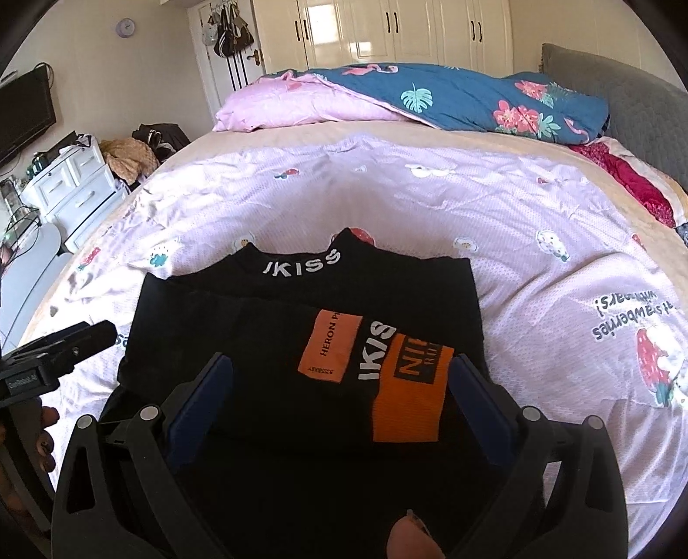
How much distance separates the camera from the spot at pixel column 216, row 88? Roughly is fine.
236cm
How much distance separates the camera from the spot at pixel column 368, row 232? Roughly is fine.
35cm
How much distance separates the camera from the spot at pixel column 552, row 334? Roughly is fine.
21cm
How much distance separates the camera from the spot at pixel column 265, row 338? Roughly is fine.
24cm
